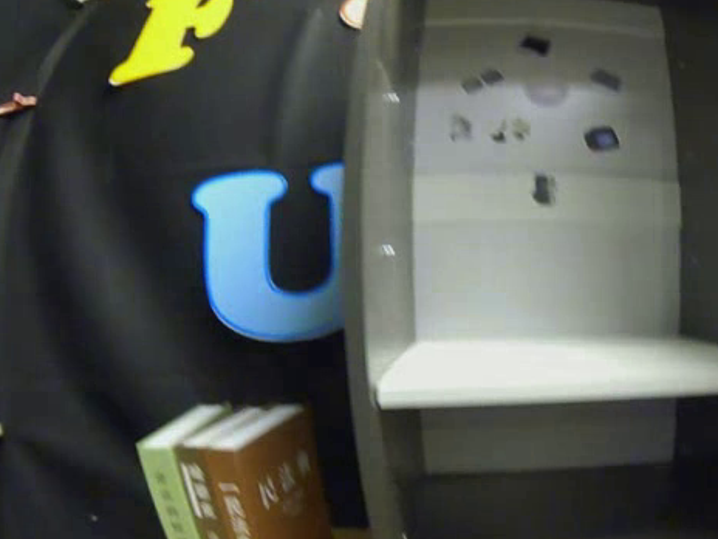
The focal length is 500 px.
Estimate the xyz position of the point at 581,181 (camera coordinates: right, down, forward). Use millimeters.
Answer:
(283, -145, 609)

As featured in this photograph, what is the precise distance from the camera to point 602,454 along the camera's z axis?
0.532 meters

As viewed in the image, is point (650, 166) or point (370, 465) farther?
point (650, 166)

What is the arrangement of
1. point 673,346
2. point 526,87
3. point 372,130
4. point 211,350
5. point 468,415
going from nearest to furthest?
point 372,130, point 673,346, point 468,415, point 526,87, point 211,350

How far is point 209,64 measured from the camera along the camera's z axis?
2.708ft

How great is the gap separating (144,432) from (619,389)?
30.74 inches

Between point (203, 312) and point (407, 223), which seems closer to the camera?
point (407, 223)

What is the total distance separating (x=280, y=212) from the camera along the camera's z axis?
79.6 centimetres

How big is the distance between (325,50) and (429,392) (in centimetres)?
73.7

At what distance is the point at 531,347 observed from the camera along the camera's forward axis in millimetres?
520

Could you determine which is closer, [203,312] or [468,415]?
[468,415]

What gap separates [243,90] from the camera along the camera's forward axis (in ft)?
2.686

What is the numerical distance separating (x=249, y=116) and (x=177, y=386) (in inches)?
20.20

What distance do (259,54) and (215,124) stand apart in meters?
0.163

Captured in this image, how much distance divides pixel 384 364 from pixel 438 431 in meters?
0.239

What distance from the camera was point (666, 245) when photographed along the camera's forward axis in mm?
574

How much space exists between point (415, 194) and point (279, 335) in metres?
0.324

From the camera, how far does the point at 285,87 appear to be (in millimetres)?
814

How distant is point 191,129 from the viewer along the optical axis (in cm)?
81.6

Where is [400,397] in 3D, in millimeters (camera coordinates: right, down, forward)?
(28, 103, 342)

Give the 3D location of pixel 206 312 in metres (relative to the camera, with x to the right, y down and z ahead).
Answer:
(-0.255, 0.065, 0.795)

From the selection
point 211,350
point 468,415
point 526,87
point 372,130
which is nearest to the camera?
point 372,130

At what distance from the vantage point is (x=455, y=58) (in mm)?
674
